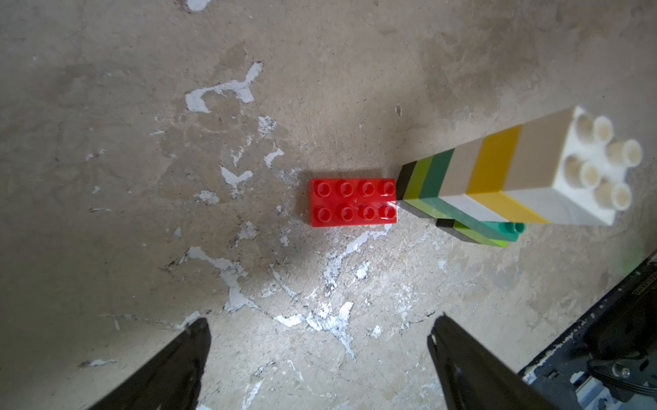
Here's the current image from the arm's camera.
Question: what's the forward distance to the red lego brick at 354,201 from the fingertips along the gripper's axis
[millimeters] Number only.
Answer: 84

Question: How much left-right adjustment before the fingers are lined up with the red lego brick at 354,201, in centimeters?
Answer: right: 2.1

